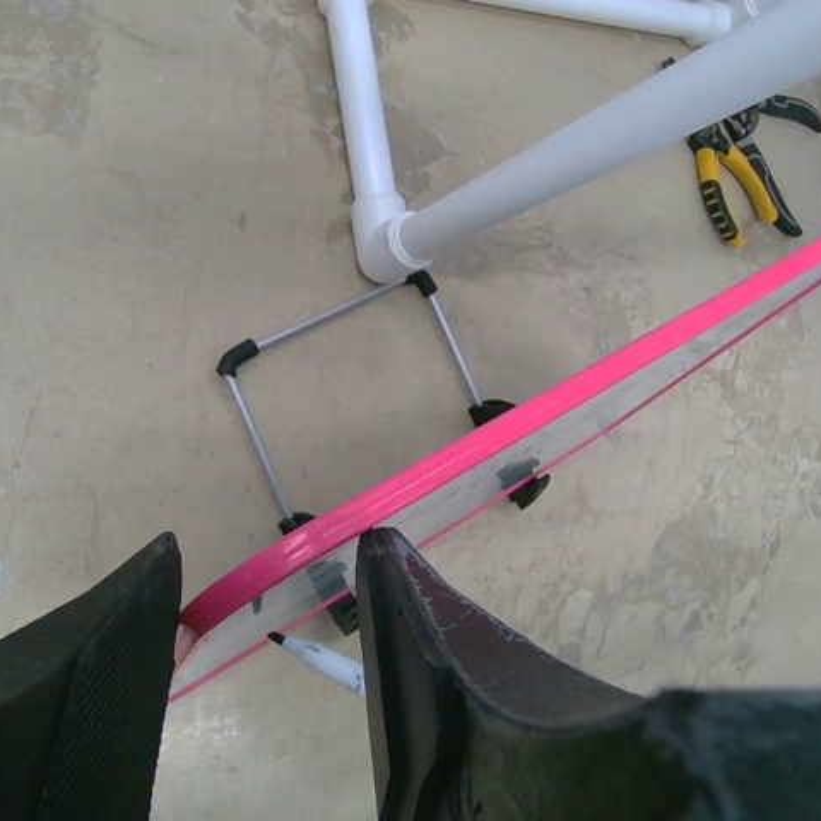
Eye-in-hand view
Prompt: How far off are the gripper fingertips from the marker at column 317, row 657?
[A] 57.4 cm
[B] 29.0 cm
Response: B

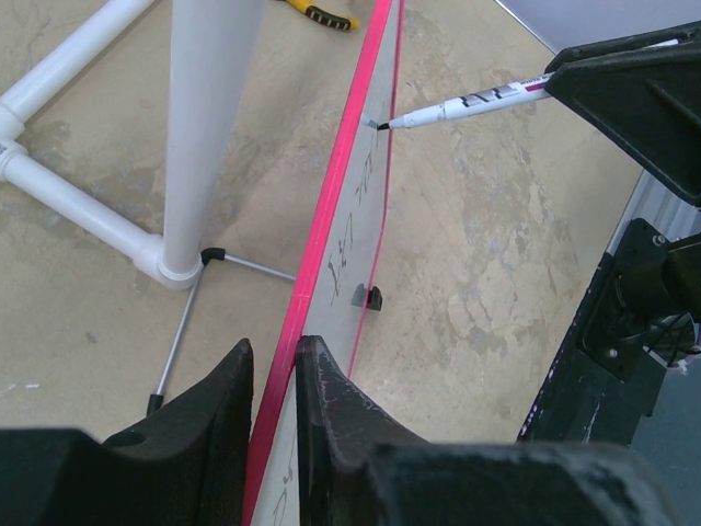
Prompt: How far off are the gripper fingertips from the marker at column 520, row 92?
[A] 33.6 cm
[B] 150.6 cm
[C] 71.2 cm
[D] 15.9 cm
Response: D

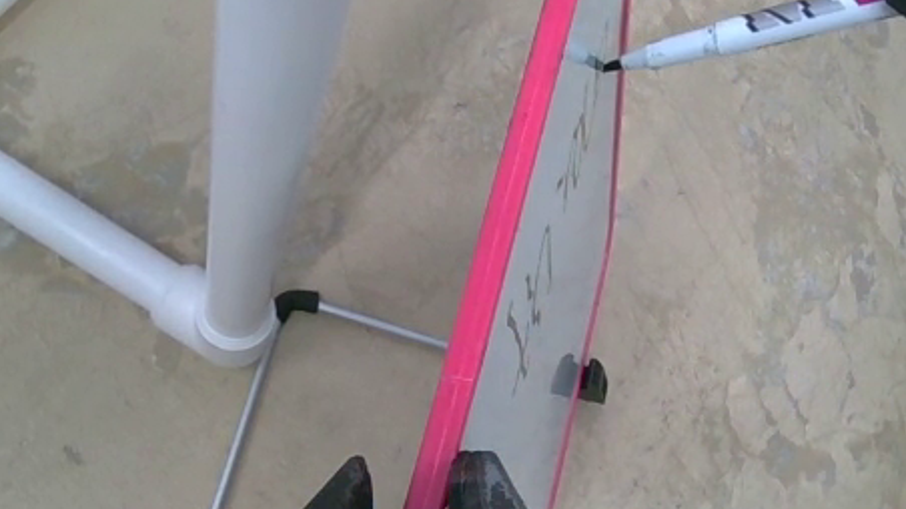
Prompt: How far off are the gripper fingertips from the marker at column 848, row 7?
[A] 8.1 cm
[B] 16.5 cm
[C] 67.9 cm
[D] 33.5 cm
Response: B

